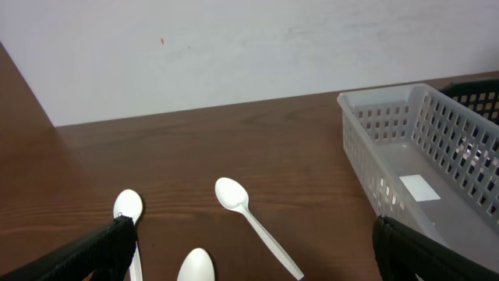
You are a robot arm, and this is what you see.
For a straight-on approach to the white plastic spoon at pixel <201, 264>, what lateral and vertical repositioning does the gripper need first? -> Left: 5.0 cm / down: 15.5 cm.
From the jaws, how far left or right is the black basket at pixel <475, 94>? -> Right: 31.1 cm.
How far ahead along the tool axis is the black basket from the TCP? -> About 27.0 cm.
